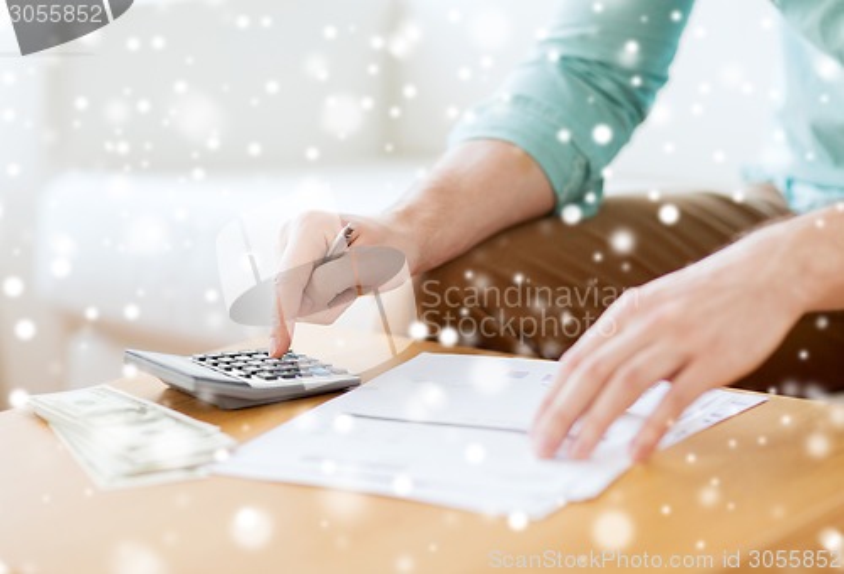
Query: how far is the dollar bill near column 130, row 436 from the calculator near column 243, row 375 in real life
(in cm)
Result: I'd say 11.0 cm.
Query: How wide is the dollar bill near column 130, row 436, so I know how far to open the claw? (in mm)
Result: Maybe 56 mm.
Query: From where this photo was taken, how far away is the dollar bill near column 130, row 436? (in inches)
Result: Maybe 41.6 in.
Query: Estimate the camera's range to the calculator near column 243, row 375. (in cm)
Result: Depth: 114.0 cm.
